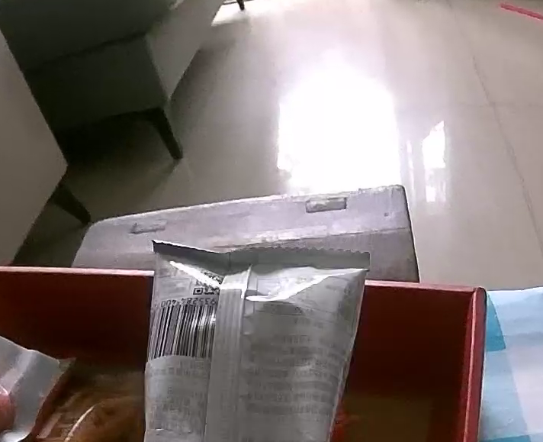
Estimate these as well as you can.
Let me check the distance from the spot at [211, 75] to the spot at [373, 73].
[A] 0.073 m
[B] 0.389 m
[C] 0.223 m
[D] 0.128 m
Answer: B
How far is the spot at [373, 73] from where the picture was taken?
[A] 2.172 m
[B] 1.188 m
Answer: B
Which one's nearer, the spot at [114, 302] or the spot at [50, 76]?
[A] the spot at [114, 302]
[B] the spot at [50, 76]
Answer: A
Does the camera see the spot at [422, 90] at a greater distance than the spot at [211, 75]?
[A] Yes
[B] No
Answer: B
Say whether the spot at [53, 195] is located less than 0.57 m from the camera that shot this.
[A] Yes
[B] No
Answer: B
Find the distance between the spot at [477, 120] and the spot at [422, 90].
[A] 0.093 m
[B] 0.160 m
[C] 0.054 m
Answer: B
